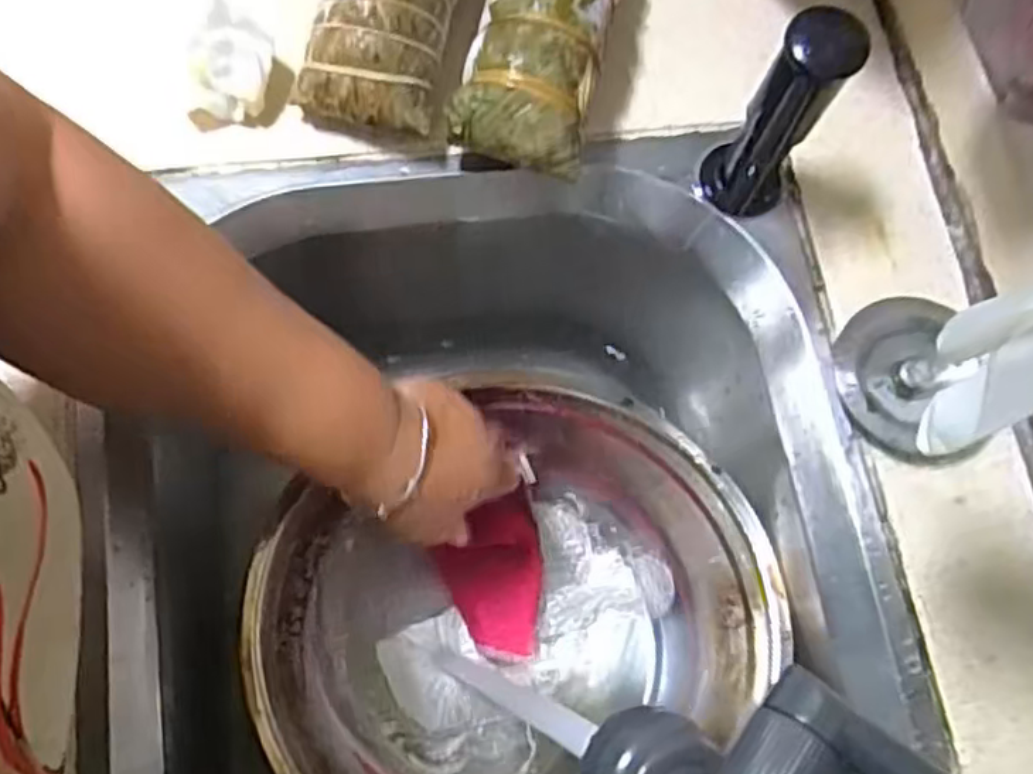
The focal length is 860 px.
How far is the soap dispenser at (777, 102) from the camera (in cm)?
44.2
